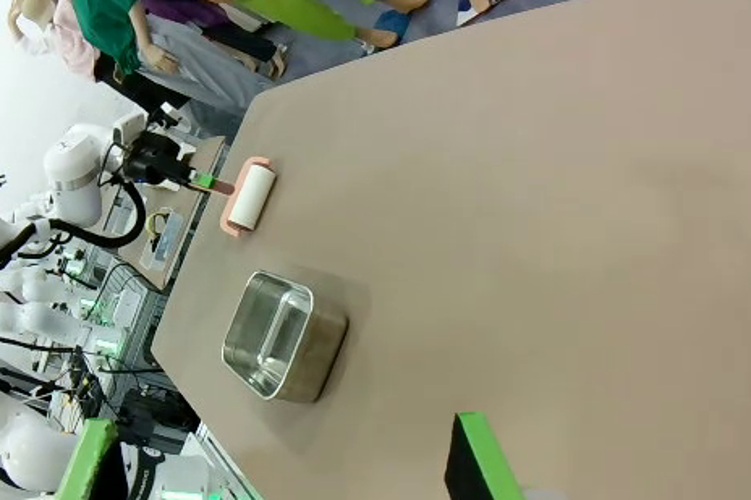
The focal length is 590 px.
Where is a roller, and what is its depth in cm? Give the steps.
Position in the image: (253, 186)
Endpoints: (232, 235), (264, 159)
Apparent size = √((264 - 232)² + (235 - 159)²) = 82 px
True size ≈ 13.5 cm
Depth = focal length · true size / apparent size = 590 · 13.5 / 82 = 97.1 cm
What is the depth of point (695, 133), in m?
0.336
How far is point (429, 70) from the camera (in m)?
0.663
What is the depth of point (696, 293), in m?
0.306
